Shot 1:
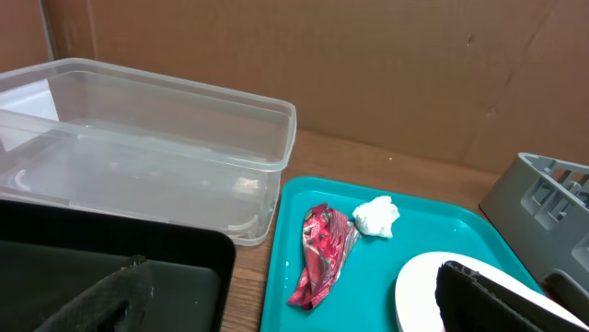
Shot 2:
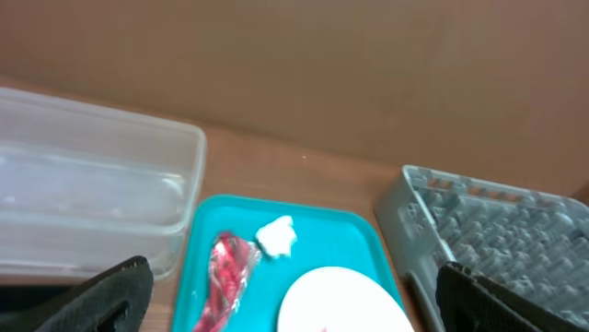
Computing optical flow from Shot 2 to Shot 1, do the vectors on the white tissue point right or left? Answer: Right.
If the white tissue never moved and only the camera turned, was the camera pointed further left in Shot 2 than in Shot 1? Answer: No.
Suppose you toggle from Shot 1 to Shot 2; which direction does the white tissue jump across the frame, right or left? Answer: Left.
